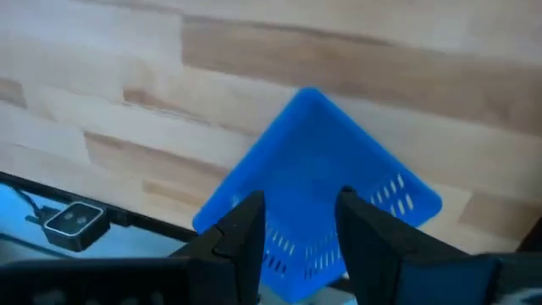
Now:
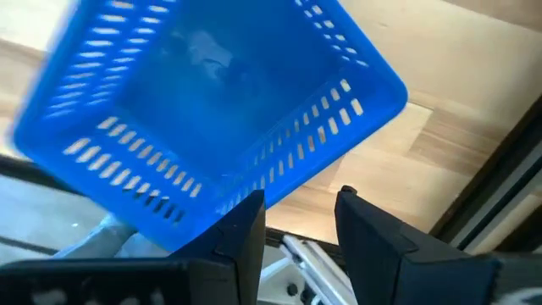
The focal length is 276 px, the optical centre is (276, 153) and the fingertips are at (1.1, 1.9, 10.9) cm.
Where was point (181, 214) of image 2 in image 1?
[285, 267]
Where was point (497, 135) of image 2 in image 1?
[535, 209]
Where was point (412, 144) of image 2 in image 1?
[461, 215]
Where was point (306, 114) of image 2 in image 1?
[373, 198]
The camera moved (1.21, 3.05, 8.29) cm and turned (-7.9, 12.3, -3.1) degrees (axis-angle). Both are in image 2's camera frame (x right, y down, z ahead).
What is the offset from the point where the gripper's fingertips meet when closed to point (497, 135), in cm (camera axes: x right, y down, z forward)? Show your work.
In image 1: (535, 209)
Lens distortion: small
With the camera's turn undone = (535, 209) rotated by (7.9, -12.3, 3.1) degrees = (436, 175)
Disparity in x = 436 − 497 = -61 px
Pixels from centre = 436 − 276 = 160 px
Depth = (focal length × move right − pixels from centre × move ahead) ÷ disparity = (276 × 1.21 − 160 × 8.29) ÷ (-61) = (333.96 − 1326.4) ÷ (-61) = -992.44 ÷ (-61) = 16.3 cm
Right of the camera ≈ 13.3 cm
Down from the camera ≈ -1.0 cm
From the fingertips = (right, down, depth) − fingertips = (13.3, -1.0, 16.3) − (1.1, 1.9, 10.9) = (12.2, -2.9, 5.4) cm
Between the fingers? no
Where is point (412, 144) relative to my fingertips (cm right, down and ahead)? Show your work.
In image 1: (461, 215)
Lens distortion: small
With the camera's turn undone = (461, 215) rotated by (7.9, -12.3, 3.1) degrees = (380, 179)
Disparity in y = 179 − 144 = 35 px
Pixels from centre = 179 − 153 = 26 px
Depth = (focal length × move down − pixels from centre × move ahead) ÷ disparity = (276 × 3.05 − 26 × 8.29) ÷ 35 = (841.8 − 215.54) ÷ 35 = 626.26 ÷ 35 = 17.9 cm
Right of the camera = (x − centre x) × depth ÷ focal length = (412 − 276) × 17.9 ÷ 276 = 8.8 cm
Down from the camera = (y − centre y) × depth ÷ focal length = (144 − 153) × 17.9 ÷ 276 = -0.6 cm
From the fingertips = (right, down, depth) − fingertips = (8.8, -0.6, 17.9) − (1.1, 1.9, 10.9) = (7.7, -2.5, 7.0) cm
Between the fingers? no
